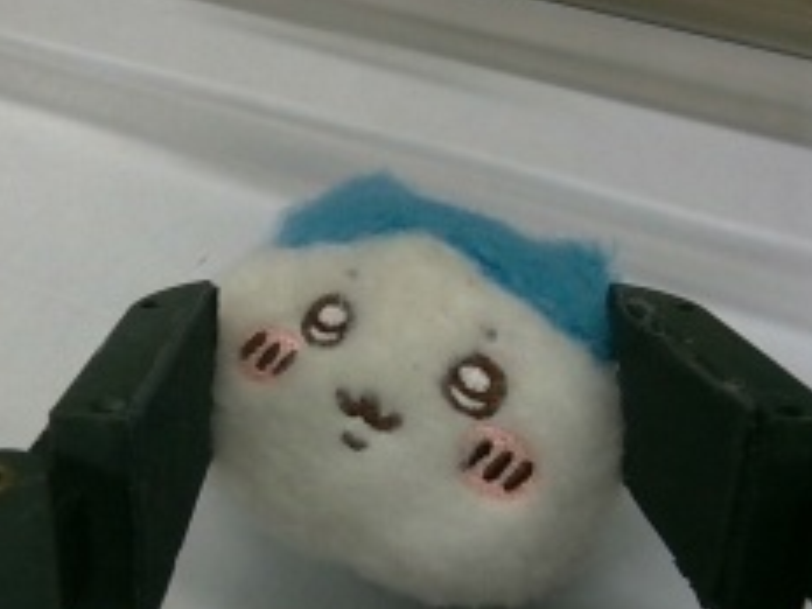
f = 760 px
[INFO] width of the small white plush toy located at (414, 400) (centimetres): 5
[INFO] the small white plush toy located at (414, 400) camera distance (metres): 0.08
